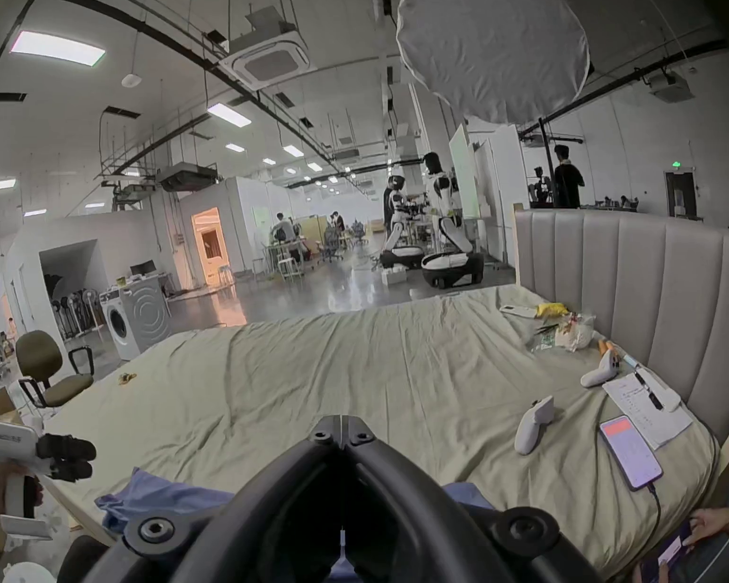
Q1. distance camera point <279, 325>
(Unit: m)
A1. Approx. 1.21 metres.

Q2. Who's closer to the camera, point <382, 254> or point <418, 361>?
A2. Point <418, 361>.

Q3. What depth would a depth sensor at the camera report for point <404, 94>? (Unit: m)
A3. Approx. 6.11 metres.

Q4. How far is point <340, 370> from me, looking through this camera? (Unit: m)
A4. Approx. 0.73 metres.

Q5. what depth is point <426, 324> at
(Unit: m)
A5. Approx. 0.94 metres.

Q6. What's the distance between point <404, 94> and point <418, 361>? (Unit: m)
A6. Approx. 7.85 metres.

